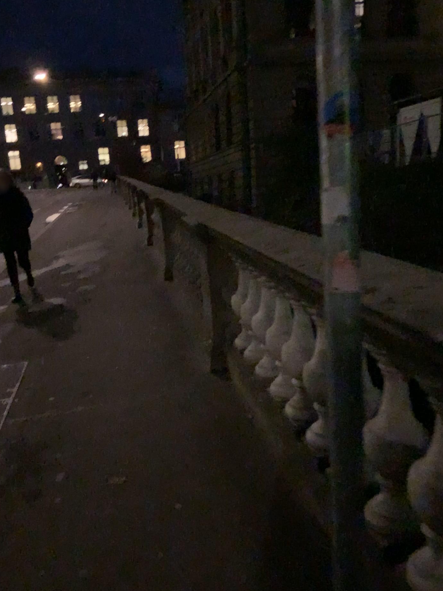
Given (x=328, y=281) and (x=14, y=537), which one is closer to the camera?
(x=328, y=281)

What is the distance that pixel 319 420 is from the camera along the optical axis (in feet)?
6.53

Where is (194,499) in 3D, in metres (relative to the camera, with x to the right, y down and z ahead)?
(-0.12, 0.89, 2.23)

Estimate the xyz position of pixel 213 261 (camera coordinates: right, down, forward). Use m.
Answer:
(-0.06, -0.23, 3.51)

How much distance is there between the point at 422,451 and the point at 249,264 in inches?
58.1

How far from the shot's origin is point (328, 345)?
1.08 m

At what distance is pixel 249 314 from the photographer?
9.61 feet

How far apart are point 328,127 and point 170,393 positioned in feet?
8.53

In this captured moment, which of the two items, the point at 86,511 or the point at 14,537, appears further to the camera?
the point at 86,511

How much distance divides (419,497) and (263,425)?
139 cm

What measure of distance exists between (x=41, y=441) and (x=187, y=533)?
3.90 feet

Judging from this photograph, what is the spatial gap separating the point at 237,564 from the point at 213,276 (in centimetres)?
205

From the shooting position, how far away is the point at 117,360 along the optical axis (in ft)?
13.0

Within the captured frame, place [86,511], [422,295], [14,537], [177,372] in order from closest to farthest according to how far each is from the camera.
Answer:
[422,295], [14,537], [86,511], [177,372]

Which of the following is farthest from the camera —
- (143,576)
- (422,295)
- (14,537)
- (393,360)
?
(14,537)

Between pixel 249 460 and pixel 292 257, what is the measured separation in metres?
1.12

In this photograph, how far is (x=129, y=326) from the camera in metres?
4.76

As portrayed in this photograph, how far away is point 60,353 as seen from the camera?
4231 mm

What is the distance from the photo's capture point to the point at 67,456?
265cm

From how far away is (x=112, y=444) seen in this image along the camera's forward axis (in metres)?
2.74

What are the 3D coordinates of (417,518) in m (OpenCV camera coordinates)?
(0.52, 0.59, 1.35)

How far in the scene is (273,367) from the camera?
2639 mm

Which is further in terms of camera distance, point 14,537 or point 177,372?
point 177,372
